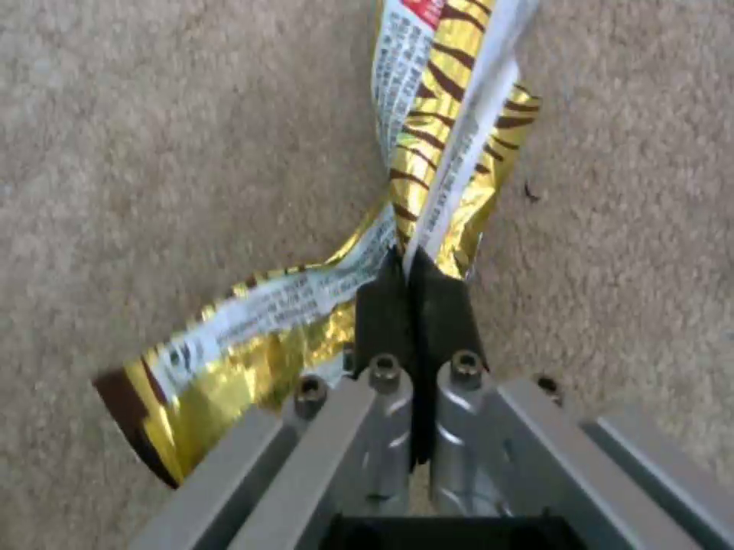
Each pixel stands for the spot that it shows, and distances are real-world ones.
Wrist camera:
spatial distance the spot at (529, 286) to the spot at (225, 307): 9.9cm
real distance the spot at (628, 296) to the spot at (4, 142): 21.4cm
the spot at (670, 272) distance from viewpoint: 12.4cm
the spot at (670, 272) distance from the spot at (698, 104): 4.6cm
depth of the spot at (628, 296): 12.3cm
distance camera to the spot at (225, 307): 11.6cm
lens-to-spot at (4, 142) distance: 12.6cm
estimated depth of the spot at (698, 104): 12.8cm
